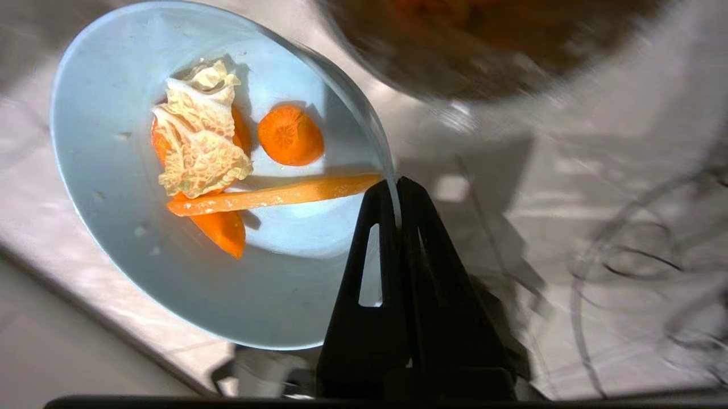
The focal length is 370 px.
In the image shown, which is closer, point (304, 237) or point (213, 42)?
point (213, 42)

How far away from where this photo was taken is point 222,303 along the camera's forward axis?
0.147m

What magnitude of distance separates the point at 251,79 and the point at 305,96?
0.81 inches

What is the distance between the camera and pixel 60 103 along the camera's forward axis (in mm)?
114

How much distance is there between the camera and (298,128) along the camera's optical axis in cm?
13.4

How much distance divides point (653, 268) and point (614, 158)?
0.848 ft

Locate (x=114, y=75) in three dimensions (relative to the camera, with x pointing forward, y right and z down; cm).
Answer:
(11.9, -8.2, -4.3)

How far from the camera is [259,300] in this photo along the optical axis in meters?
0.150

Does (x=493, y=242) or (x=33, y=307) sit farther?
(x=33, y=307)

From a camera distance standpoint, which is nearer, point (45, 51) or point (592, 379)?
point (45, 51)

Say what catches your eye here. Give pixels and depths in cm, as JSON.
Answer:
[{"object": "dish", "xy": [114, 113], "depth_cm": 12.8}]

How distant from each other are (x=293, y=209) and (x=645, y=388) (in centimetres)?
109.2

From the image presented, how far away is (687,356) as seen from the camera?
789mm

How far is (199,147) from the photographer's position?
13.5 centimetres

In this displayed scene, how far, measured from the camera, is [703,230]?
60.3 centimetres

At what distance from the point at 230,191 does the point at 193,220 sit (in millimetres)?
25

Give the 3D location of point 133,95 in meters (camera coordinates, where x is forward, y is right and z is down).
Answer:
(0.130, -0.083, -0.039)

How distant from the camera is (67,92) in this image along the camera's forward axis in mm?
113
